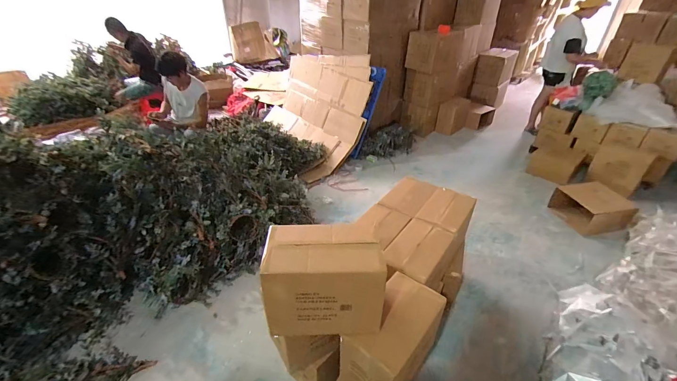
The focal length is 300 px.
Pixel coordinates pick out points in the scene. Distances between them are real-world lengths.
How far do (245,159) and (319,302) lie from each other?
1594 millimetres

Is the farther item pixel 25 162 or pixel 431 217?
pixel 25 162

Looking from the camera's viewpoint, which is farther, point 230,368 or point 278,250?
point 230,368

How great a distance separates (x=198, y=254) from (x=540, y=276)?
7.385 ft

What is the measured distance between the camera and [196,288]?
1.831 meters

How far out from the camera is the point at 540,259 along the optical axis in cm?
217.2

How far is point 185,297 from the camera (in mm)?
1812

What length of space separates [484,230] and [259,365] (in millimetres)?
1925

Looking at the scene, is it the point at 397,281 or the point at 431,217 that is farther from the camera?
the point at 431,217

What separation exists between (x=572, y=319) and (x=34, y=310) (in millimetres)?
2712

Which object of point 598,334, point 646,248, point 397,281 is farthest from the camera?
point 646,248

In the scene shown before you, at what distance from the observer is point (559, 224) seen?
2.382 metres

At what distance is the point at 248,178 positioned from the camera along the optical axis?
2219 mm

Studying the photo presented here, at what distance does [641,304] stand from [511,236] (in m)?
0.798

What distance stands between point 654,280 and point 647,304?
140 millimetres

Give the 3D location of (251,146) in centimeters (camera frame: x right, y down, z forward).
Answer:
(-78.9, -39.6, 275.2)

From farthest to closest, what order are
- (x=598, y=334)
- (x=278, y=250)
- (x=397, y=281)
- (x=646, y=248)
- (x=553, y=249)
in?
(x=553, y=249), (x=646, y=248), (x=598, y=334), (x=397, y=281), (x=278, y=250)

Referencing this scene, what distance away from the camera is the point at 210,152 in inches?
83.67

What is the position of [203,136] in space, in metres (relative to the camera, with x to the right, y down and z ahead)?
(-0.909, -0.360, 2.041)

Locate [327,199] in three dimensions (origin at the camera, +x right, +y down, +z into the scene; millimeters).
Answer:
(-93, 76, 2645)

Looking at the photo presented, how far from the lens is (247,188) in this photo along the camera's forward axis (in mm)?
2189

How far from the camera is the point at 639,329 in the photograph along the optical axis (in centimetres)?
146.2

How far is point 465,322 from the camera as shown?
180.3 centimetres
